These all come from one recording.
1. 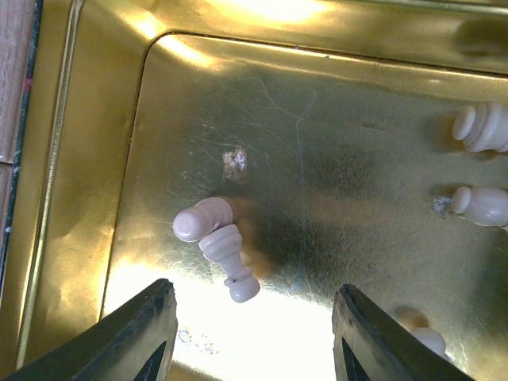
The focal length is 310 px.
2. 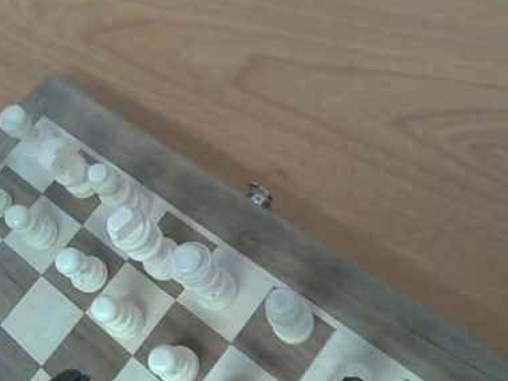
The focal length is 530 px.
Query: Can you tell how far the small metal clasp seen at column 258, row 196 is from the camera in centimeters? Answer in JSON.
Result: {"result_cm": 24.6}
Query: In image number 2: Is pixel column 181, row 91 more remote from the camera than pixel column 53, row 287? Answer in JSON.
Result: {"result": true}
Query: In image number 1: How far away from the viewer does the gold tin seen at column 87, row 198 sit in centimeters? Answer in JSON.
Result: {"result_cm": 11.9}
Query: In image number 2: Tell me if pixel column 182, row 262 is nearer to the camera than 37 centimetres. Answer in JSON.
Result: {"result": true}
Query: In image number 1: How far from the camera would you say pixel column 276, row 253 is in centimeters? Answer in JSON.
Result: {"result_cm": 12.3}
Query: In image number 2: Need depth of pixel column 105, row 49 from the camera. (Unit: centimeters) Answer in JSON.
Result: {"result_cm": 31.9}
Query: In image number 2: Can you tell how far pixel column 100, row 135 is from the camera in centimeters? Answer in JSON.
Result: {"result_cm": 26.4}
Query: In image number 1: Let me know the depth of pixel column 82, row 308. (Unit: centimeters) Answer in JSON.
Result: {"result_cm": 13.1}
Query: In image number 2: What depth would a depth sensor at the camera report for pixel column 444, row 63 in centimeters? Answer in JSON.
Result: {"result_cm": 27.6}
